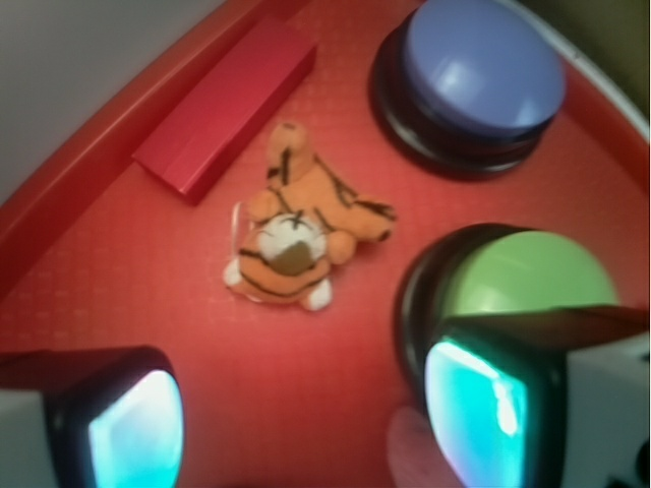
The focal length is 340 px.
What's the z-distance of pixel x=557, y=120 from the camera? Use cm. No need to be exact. 17 cm
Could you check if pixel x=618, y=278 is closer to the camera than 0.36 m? yes
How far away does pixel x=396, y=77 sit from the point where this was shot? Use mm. 142 mm
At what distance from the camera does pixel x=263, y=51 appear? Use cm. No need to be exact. 15 cm
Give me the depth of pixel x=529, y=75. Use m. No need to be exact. 0.13 m
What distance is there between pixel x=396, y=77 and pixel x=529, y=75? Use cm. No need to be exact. 6 cm
